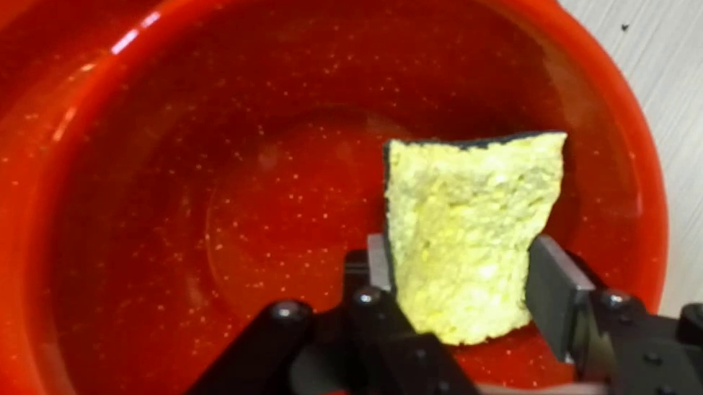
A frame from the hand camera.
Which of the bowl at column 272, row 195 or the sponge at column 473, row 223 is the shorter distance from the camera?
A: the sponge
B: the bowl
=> A: the sponge
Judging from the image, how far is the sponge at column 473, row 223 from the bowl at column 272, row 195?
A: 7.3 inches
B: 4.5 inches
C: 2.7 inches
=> C: 2.7 inches
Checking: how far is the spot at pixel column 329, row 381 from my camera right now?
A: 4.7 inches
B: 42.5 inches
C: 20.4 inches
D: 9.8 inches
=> A: 4.7 inches
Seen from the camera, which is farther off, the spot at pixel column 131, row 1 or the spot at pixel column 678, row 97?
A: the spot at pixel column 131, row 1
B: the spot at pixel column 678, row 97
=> B: the spot at pixel column 678, row 97
